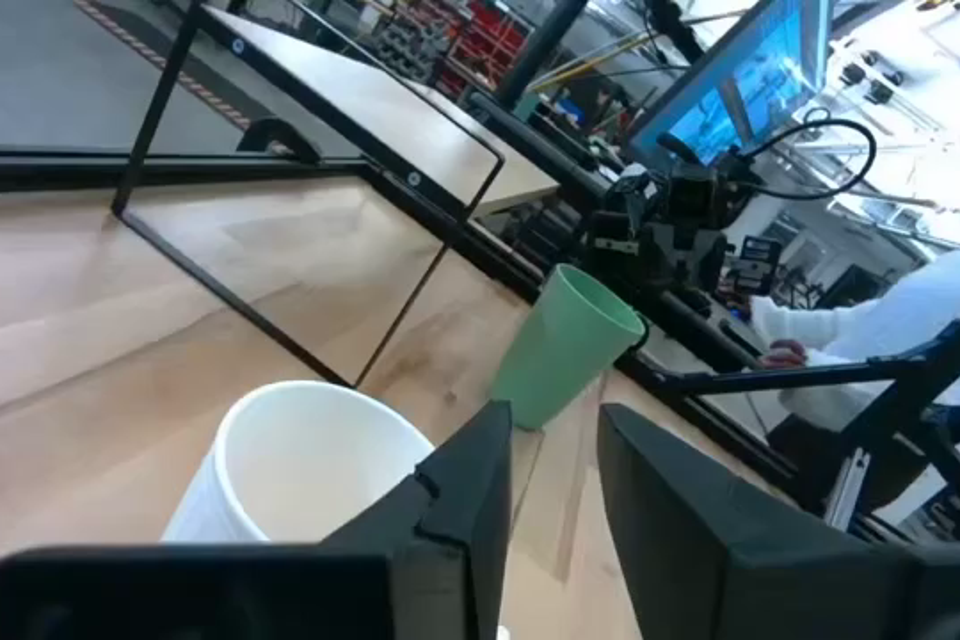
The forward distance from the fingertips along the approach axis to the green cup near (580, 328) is 39.3 centimetres.
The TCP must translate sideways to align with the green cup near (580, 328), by 5.7 centimetres to the right.
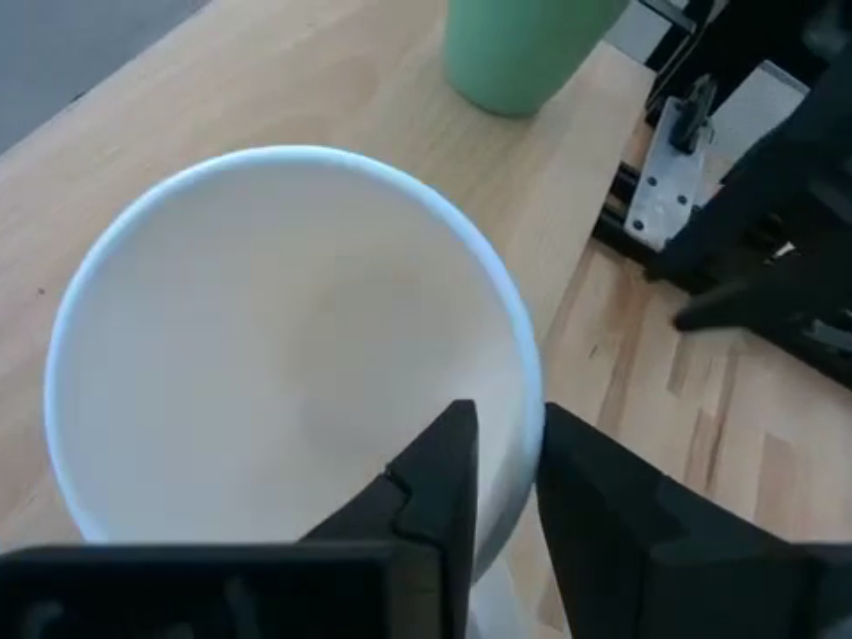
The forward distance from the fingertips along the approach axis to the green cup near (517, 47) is 16.8 centimetres.
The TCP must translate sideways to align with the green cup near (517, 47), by 1.6 centimetres to the right.
